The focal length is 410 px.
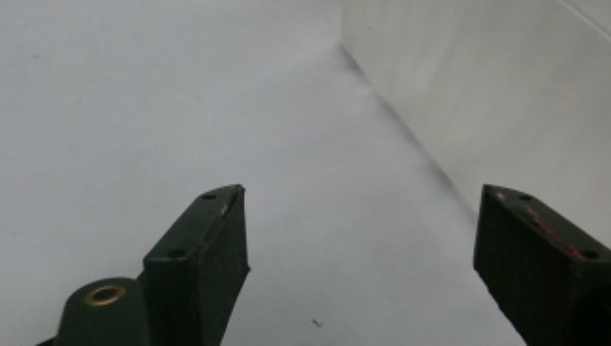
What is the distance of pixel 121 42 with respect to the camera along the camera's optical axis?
0.225m

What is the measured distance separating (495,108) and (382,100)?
0.080 m

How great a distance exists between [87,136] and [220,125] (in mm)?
58

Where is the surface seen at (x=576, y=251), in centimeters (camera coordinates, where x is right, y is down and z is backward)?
(4.7, 1.4, -6.8)

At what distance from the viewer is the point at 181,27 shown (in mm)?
237

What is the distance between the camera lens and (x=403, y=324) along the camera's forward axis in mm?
143

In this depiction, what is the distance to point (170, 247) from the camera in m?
0.072

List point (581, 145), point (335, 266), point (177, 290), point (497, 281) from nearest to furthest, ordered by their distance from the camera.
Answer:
point (177, 290) < point (497, 281) < point (581, 145) < point (335, 266)

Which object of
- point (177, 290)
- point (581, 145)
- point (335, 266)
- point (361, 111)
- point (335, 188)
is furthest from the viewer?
point (361, 111)

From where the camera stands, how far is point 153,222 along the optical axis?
161 mm

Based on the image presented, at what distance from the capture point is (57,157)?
0.176 meters

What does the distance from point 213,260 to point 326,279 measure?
0.271 feet

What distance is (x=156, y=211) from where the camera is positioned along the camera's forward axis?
164 millimetres

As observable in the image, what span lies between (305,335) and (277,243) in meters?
0.037

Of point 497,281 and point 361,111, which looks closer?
point 497,281

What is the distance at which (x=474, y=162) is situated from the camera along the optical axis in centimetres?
15.8

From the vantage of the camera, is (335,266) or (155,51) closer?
(335,266)

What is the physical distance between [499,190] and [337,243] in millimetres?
78

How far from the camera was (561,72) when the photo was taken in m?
0.110

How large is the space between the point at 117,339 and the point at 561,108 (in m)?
0.122

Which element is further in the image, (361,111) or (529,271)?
(361,111)

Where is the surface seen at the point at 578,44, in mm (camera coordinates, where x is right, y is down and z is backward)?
(70, -33, -103)

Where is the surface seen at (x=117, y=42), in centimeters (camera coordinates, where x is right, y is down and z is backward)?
(-10.0, -7.0, -22.4)
